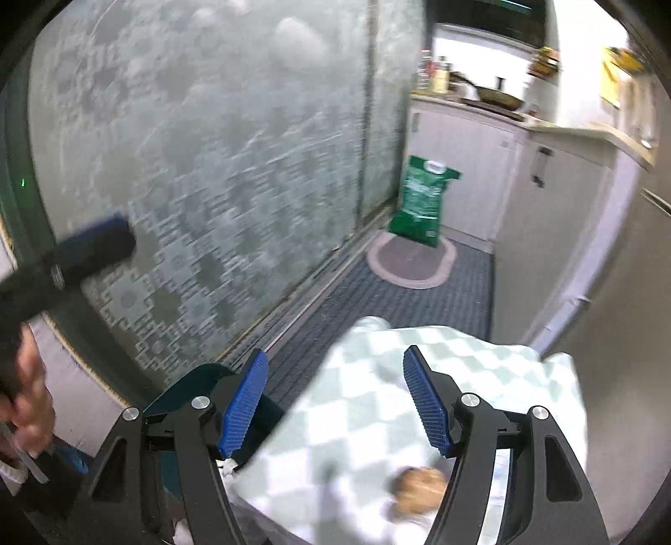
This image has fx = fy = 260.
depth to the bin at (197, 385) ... 37.6 cm
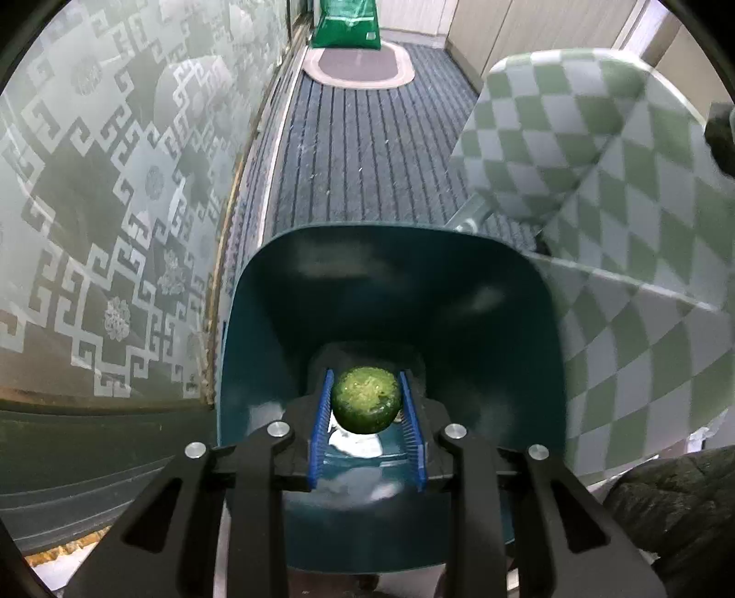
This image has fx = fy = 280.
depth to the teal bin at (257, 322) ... 19.1 cm
